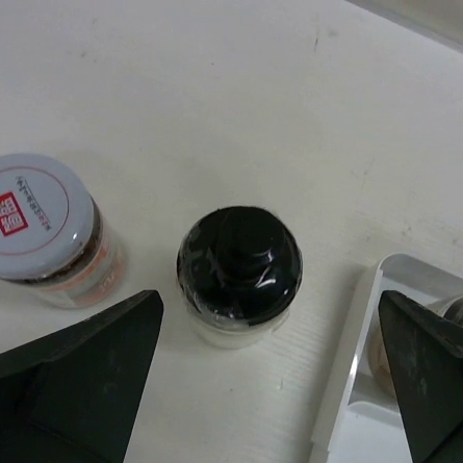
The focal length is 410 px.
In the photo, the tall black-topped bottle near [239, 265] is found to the left of the gripper.
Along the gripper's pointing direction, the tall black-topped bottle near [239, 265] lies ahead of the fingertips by 0.016 meters.
